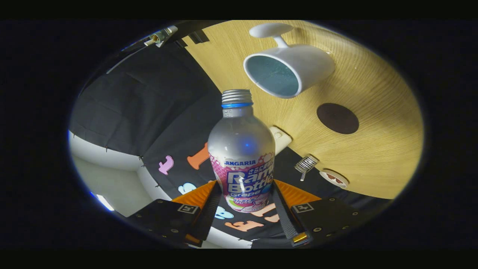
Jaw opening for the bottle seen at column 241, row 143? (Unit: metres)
The breadth of the bottle seen at column 241, row 143 is about 0.056 meters.
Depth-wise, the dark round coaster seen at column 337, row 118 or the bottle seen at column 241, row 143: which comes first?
Of the two, the dark round coaster seen at column 337, row 118 and the bottle seen at column 241, row 143, the one nearest the camera is the bottle.
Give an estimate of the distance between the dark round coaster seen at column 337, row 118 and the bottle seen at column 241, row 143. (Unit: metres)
The direct distance between the dark round coaster seen at column 337, row 118 and the bottle seen at column 241, row 143 works out to 0.168 meters.
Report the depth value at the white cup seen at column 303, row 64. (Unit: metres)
Along the camera's viewing axis, the white cup seen at column 303, row 64 is 0.070 meters out.
